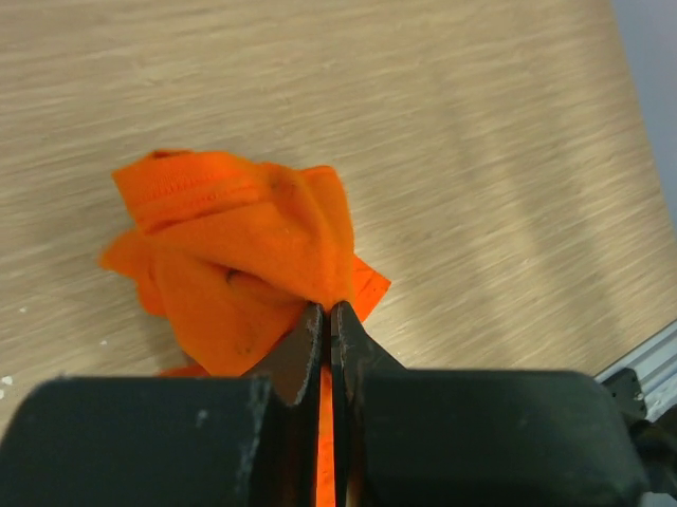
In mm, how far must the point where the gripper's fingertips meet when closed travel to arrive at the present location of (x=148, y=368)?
248

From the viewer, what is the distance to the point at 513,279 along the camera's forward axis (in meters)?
0.47

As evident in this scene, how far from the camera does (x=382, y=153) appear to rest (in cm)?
41.6

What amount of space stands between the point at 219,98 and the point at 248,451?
14.76 inches

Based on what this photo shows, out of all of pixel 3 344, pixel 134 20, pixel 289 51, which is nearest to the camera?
pixel 3 344

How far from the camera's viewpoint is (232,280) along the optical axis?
0.459ft

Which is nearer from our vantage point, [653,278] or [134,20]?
[134,20]

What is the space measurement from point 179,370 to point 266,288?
0.24 m

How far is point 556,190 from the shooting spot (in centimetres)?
50.2

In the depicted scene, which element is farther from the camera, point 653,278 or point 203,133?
point 653,278

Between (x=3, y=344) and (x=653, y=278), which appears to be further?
(x=653, y=278)

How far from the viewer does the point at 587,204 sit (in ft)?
1.71

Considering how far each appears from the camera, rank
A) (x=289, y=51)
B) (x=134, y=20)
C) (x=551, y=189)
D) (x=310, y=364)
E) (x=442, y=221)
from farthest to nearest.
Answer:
(x=551, y=189) → (x=442, y=221) → (x=289, y=51) → (x=134, y=20) → (x=310, y=364)

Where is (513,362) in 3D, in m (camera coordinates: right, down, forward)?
(0.198, 0.122, 0.470)

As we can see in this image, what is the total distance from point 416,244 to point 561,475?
40.4cm

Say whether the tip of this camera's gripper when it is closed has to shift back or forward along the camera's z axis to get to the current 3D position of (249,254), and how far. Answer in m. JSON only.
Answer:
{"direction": "back", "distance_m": 0.018}

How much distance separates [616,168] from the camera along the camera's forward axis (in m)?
0.54

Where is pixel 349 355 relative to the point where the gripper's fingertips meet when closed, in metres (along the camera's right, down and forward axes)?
(0.006, 0.004, -0.058)

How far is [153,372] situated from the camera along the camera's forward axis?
13.14 inches

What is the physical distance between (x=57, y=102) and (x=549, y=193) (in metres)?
0.51

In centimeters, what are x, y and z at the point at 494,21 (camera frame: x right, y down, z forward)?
(17.9, -27.1, 47.5)

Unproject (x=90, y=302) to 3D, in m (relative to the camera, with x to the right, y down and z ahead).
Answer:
(-0.193, 0.036, 0.319)

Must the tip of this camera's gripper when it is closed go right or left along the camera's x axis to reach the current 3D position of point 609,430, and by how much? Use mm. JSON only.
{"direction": "right", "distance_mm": 24}

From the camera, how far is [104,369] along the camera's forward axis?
0.32 metres

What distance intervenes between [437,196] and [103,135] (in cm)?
31.3

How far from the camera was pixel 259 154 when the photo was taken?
14.60 inches

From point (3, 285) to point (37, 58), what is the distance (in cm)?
17.2
